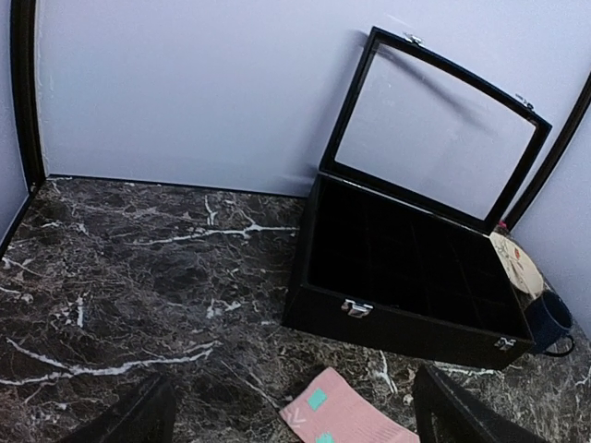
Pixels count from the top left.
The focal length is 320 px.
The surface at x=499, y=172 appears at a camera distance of 47.4 centimeters.
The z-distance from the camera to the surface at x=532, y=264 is 60.9 centimeters.
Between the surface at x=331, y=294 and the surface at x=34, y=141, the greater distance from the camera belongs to the surface at x=34, y=141.
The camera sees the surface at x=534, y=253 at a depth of 74.4 centimeters.
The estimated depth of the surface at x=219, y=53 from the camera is 39.2 centimeters.
